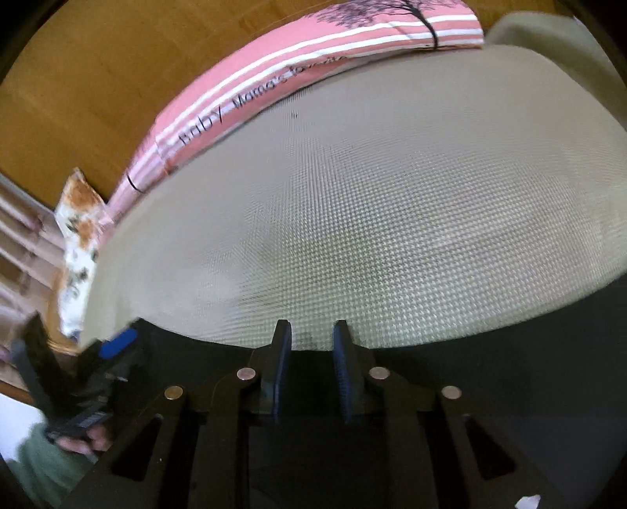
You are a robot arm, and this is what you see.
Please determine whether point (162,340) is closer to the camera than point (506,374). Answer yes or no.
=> no
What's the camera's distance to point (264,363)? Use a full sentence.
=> As far as I can tell, point (264,363) is 8.7 cm from the camera.
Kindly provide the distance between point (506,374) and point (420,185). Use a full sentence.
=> A string stretched from point (506,374) to point (420,185) would measure 11.8 cm.
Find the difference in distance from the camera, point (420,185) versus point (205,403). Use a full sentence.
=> Taking point (205,403) as the reference, point (420,185) is farther away by 6.7 cm.
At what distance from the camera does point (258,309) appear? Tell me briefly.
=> The distance from the camera to point (258,309) is 15.7 cm.
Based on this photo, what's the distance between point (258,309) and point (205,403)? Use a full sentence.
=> Taking depth into account, point (258,309) and point (205,403) are 9.1 cm apart.
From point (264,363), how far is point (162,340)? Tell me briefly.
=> The distance separating point (264,363) and point (162,340) is roughly 16.5 cm.
